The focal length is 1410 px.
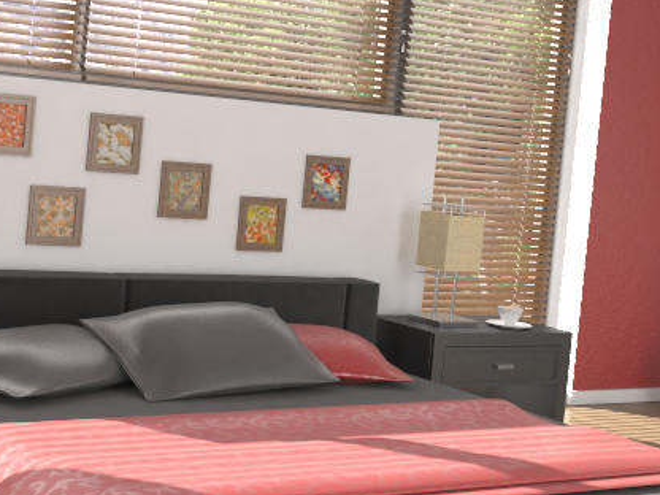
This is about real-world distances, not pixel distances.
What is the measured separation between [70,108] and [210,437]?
1.61 m

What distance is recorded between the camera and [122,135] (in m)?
4.81

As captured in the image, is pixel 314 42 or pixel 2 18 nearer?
pixel 2 18

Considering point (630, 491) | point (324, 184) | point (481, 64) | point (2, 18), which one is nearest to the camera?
point (630, 491)

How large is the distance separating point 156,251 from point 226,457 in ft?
6.02

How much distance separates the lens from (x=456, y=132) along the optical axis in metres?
6.06

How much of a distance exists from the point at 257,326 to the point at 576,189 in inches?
97.9

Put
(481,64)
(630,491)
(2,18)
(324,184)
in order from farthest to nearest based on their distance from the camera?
(481,64) → (324,184) → (2,18) → (630,491)

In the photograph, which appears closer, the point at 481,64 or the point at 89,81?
the point at 89,81

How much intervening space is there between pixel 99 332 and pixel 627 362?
3.17 m

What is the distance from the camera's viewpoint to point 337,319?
17.1ft

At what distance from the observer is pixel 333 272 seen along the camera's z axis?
541cm

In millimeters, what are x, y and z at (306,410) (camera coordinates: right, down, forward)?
(-65, 444, 3884)

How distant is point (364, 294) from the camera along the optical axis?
527 centimetres

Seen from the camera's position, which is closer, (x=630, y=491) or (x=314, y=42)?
(x=630, y=491)

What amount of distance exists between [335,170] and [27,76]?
1.22m

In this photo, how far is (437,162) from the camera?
6.03 meters

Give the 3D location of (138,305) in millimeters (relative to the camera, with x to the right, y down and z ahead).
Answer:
(-643, 194, 4714)

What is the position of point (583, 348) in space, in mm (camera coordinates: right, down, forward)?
(1130, 448, 6406)

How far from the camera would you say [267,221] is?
520 cm

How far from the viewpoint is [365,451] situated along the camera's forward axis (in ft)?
11.2

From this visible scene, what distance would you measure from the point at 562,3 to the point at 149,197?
2.38m

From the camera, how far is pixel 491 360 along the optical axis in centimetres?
535
